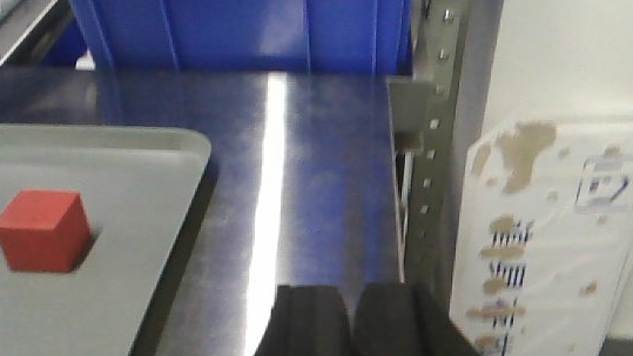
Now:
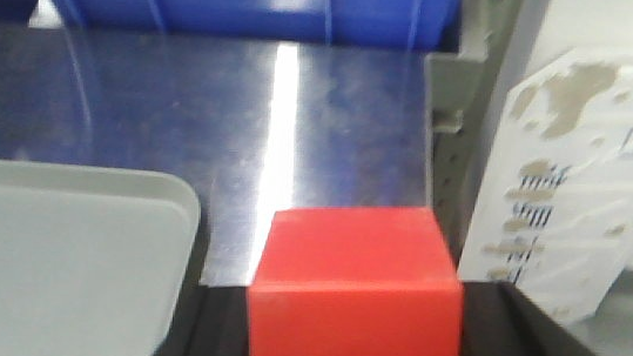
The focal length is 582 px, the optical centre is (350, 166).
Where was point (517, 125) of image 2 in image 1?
[479, 181]
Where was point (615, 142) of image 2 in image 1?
[569, 196]
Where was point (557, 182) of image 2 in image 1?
[525, 238]
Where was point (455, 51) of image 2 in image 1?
[408, 75]
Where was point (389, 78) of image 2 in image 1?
[357, 92]
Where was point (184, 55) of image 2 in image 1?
[197, 84]
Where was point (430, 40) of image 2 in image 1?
[388, 69]
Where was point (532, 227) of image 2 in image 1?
[510, 287]
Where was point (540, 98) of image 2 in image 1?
[495, 155]
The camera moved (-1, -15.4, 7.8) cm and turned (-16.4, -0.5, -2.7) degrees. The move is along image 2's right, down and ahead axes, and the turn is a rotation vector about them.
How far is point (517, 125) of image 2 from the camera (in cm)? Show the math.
Match in image 1: (479, 181)
Lens distortion: small
Corrected for the turn = (479, 181) rotated by (16.4, 0.5, 2.7) degrees = (492, 17)
Disparity in y = 17 - 125 = -108 px
Pixels from centre = 17 - 166 = -149 px
Depth = (focal length × move down - pixels from centre × move ahead) / disparity = (582 × (-15.4) - (-149) × 7.8) / (-108) = (-8962.8 - (-1162.2)) / (-108) = -7800.6 / (-108) = 72.2 cm
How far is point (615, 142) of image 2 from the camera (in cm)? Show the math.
Match in image 1: (569, 196)
Lens distortion: small
Corrected for the turn = (569, 196) rotated by (16.4, 0.5, 2.7) degrees = (583, 38)
Disparity in y = 38 - 142 = -104 px
Pixels from centre = 38 - 166 = -128 px
Depth = (focal length × move down - pixels from centre × move ahead) / disparity = (582 × (-15.4) - (-128) × 7.8) / (-104) = (-8962.8 - (-998.4)) / (-104) = -7964.4 / (-104) = 76.6 cm
